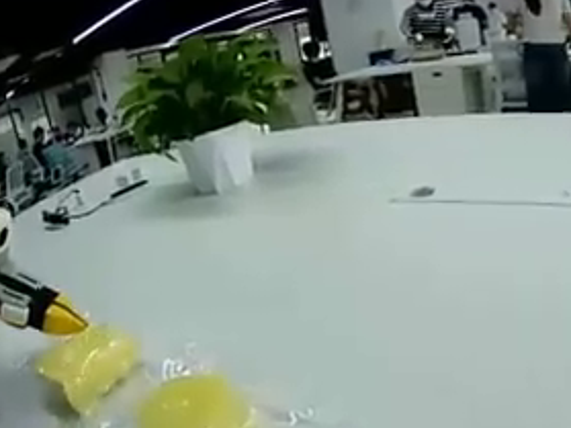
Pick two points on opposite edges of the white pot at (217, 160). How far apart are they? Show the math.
Actual size ≈ 13.2 cm
Opposite edges: (189, 171), (250, 151)
Size in the image = √((250 − 189)² + (171 − 151)²) = 64 px
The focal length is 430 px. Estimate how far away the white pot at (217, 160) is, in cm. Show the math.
Depth = focal length × actual size / size in the image = 430 × 13.2 / 64 = 88.7 cm
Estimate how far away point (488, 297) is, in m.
0.373
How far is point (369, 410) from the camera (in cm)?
28.7
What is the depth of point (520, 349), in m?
0.305
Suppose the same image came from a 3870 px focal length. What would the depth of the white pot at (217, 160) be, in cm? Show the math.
Depth = focal length × actual size / size in the image = 3870 × 13.2 / 64 = 798.2 cm
